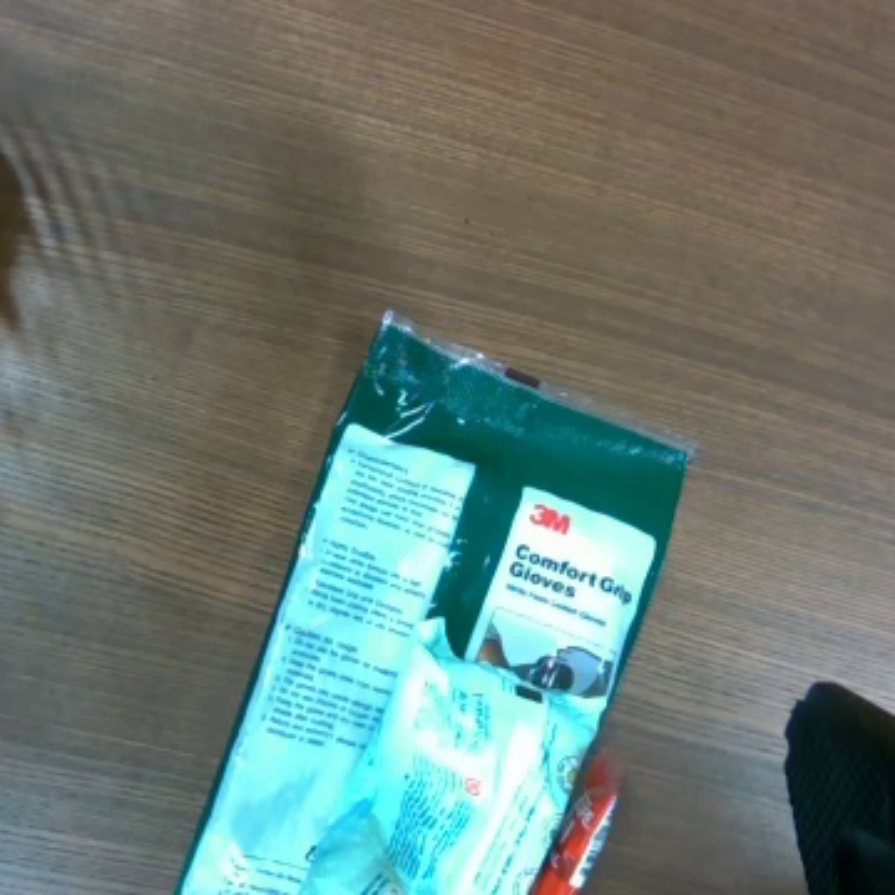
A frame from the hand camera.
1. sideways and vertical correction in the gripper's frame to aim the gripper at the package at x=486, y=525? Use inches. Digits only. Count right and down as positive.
+1.7, +3.4
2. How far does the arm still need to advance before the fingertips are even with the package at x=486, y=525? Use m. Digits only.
0.186
